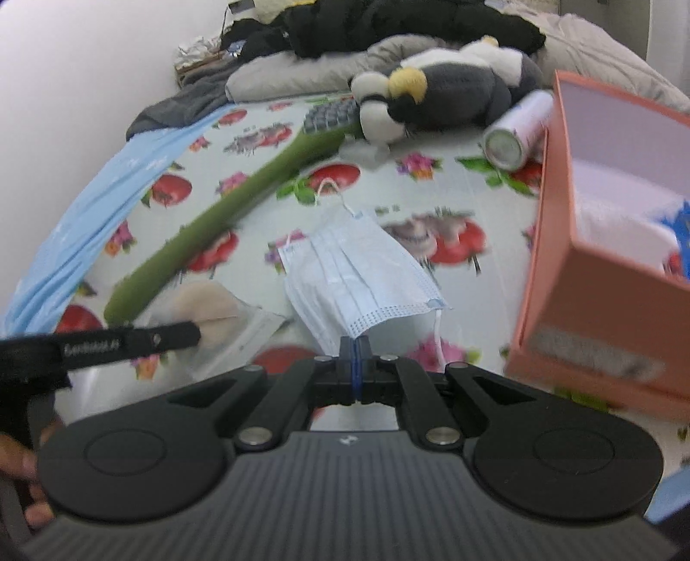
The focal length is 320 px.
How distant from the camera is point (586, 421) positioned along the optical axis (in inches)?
2.18

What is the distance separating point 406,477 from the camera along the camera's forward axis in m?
0.050

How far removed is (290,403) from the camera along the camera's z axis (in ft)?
0.257

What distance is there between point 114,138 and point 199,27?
2.909 ft

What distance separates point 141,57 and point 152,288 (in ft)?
5.393

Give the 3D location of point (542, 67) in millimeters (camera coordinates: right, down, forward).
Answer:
(394, -412, 471)

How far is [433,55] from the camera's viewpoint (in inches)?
14.41

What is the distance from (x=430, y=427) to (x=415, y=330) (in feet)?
0.551

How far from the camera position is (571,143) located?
0.326 meters

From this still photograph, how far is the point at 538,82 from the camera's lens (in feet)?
1.266

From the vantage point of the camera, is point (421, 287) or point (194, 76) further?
point (194, 76)

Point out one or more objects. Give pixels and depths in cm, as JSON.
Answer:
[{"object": "light blue face mask", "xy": [352, 275], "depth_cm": 18.4}, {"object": "open orange box", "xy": [604, 267], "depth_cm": 9.9}, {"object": "white can", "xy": [513, 133], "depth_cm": 30.2}]

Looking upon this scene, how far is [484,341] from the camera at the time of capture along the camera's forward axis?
211mm

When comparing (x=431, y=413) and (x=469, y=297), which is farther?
(x=469, y=297)

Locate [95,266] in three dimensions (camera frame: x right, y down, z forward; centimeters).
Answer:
(-29.3, -0.3, 28.2)

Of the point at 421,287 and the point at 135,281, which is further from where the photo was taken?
the point at 135,281

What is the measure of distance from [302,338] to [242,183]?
218 mm

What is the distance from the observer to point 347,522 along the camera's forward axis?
0.129 feet
